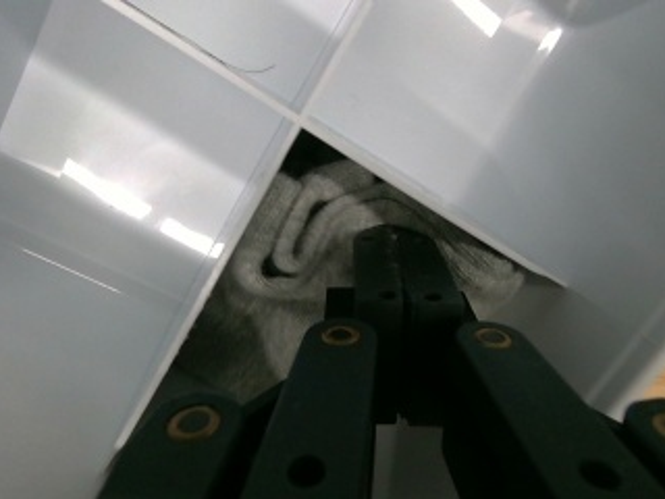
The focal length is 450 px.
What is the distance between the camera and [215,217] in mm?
129

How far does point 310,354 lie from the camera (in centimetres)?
6.7

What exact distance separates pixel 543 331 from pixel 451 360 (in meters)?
0.026

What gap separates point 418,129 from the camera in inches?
4.96

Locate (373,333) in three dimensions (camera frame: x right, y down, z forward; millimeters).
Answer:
(6, 13, 70)

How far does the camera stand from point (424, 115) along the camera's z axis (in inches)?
4.91

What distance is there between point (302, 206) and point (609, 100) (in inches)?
2.91

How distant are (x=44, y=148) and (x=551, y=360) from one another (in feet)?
0.424

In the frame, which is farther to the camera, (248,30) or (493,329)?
(248,30)

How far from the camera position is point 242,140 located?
0.404ft

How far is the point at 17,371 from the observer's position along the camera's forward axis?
0.097 m

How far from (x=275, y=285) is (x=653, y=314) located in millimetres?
79

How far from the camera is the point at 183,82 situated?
0.117 metres

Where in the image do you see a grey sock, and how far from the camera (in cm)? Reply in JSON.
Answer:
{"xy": [314, 244], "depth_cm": 10.5}

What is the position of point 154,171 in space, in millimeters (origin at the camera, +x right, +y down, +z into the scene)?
(-48, -21, 123)

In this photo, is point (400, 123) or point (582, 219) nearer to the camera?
point (582, 219)

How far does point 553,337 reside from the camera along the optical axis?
0.084 meters

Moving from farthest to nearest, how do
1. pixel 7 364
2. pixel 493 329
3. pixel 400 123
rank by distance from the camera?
1. pixel 400 123
2. pixel 7 364
3. pixel 493 329
